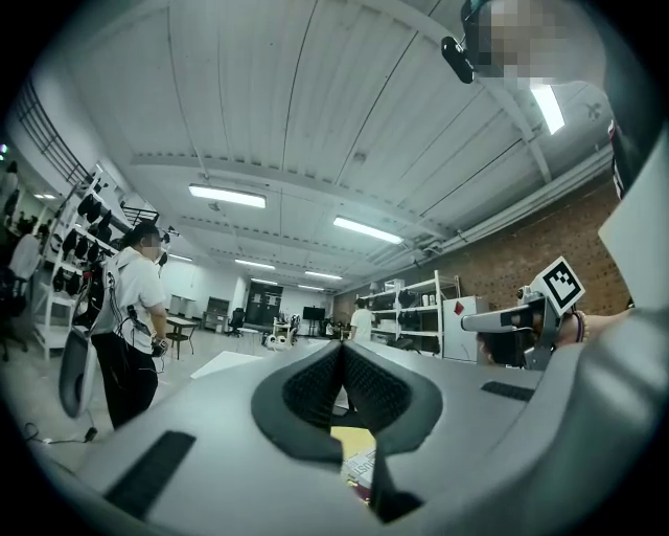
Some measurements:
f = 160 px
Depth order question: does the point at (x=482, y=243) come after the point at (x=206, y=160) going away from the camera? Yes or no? yes
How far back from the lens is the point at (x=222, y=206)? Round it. 2.6 m
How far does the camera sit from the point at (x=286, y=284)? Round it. 4.8 m
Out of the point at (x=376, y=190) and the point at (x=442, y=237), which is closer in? the point at (x=376, y=190)
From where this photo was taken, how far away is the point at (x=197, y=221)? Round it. 3.0 m
